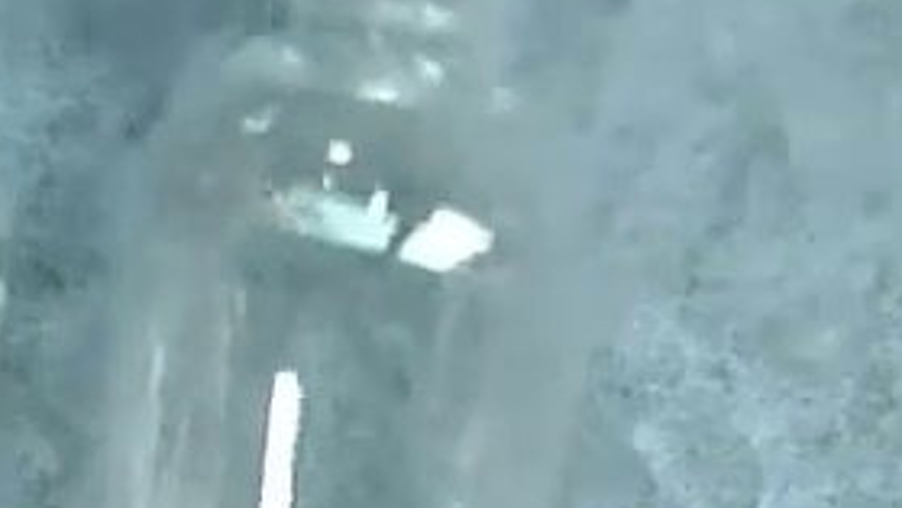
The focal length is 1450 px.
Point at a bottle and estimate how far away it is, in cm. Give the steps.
Position in the image: (347, 370)
Edge pixels: (105, 457), (551, 506)
Size in the image = √((551 - 105)² + (506 - 457)²) = 449 px
Actual size ≈ 4.7 cm
Depth = focal length × actual size / size in the image = 1450 × 4.7 / 449 = 15.2 cm
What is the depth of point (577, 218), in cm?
14.4
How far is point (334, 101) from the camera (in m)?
0.140
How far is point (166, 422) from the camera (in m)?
0.151
